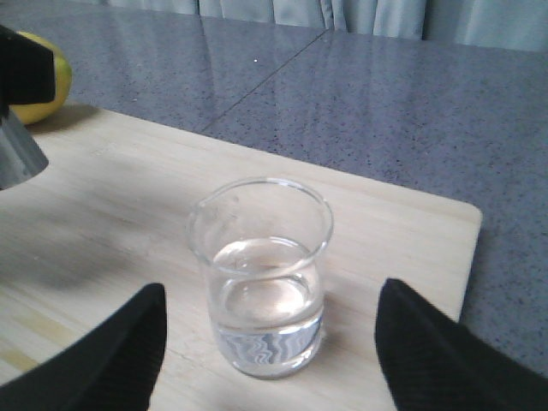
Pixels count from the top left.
For the fingertips to be even with the lemon near (29, 113), the arm must advance 8.4 in.
Before approaching the lemon near (29, 113), the arm must first move 7.0 in left and 0.8 in up.
